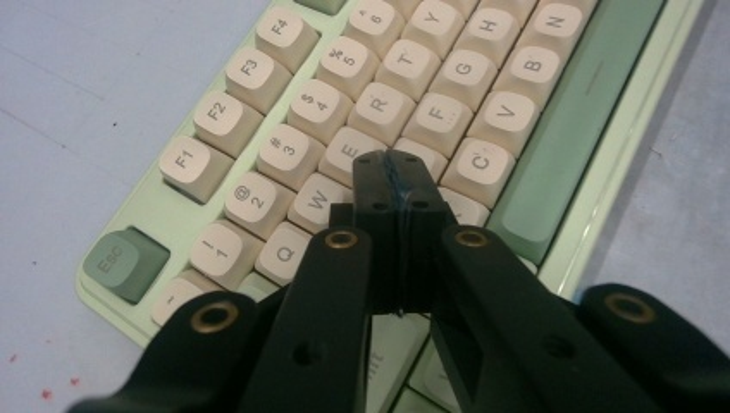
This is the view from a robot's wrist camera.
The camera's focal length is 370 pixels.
Measured point to point, the surface at [38, 295] and the surface at [424, 104] are 17.9 cm apart.
Measured from the camera, the surface at [696, 154] is 12.9 cm away.
A string stretched from the surface at [505, 85] to the surface at [534, 141] would measure 2.1 cm.
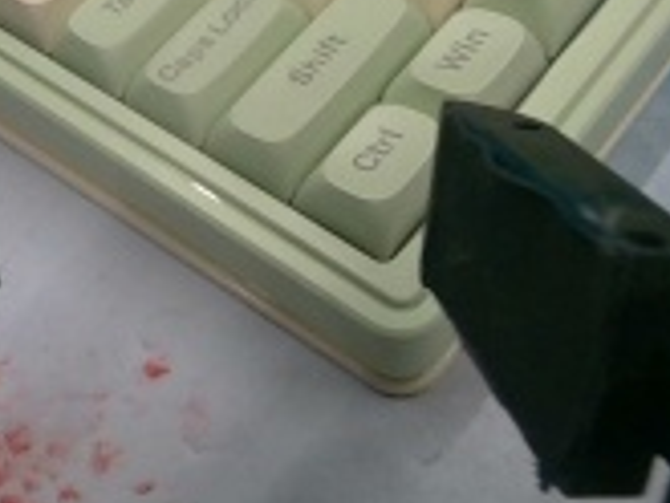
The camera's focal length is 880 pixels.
Measured point to point, the surface at [270, 468] and the surface at [436, 204] are 5.6 cm apart.
Measured from the camera, the surface at [436, 204] is 11.2 cm away.
A string stretched from the surface at [249, 144] to the surface at [34, 34] would measure 5.2 cm.
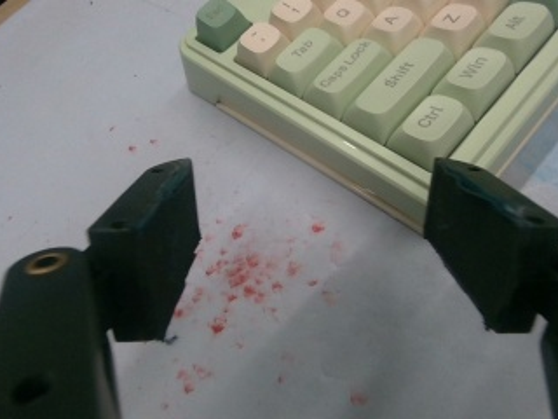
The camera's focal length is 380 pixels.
Measured point to point, the surface at [100, 145] and the surface at [454, 360] are 19.0 cm apart.
Measured from the camera, the surface at [454, 252] is 9.4 cm away.
A string stretched from the surface at [4, 168] to the surface at [187, 151] would measure 11.8 cm.
